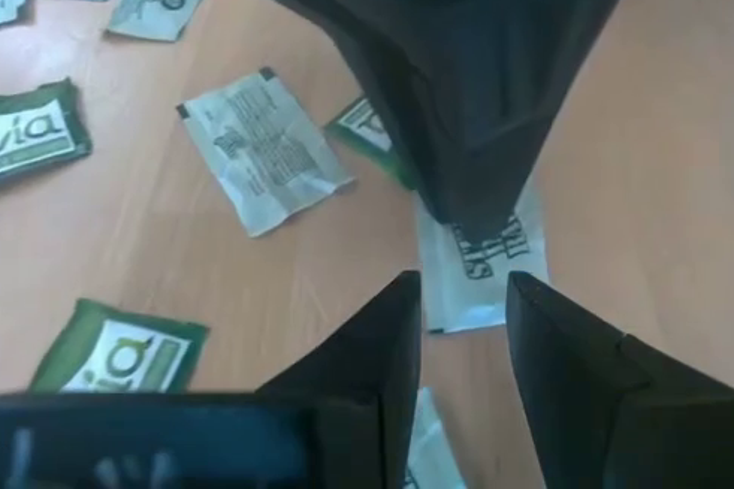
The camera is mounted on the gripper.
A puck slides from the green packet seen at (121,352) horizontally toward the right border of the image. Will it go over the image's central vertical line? yes
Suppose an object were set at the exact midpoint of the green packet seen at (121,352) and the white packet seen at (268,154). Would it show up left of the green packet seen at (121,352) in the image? no
